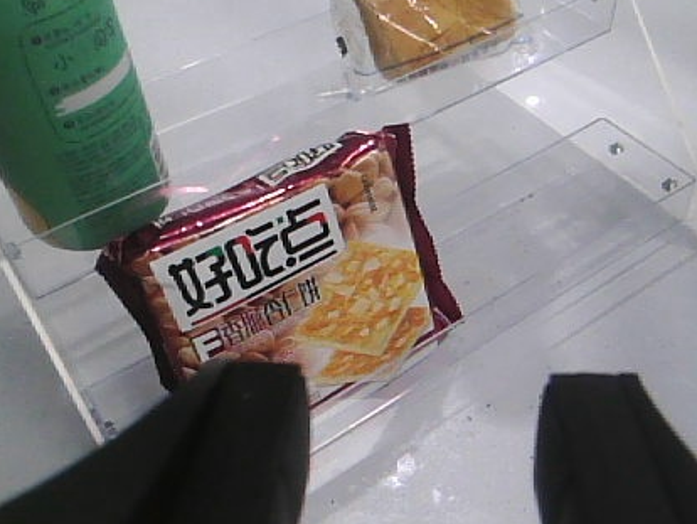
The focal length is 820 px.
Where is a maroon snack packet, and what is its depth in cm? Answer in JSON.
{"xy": [307, 265], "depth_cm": 36.2}
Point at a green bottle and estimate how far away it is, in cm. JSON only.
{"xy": [15, 9], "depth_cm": 28.4}
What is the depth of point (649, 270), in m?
0.48
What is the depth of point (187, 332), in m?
0.34
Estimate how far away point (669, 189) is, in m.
0.53
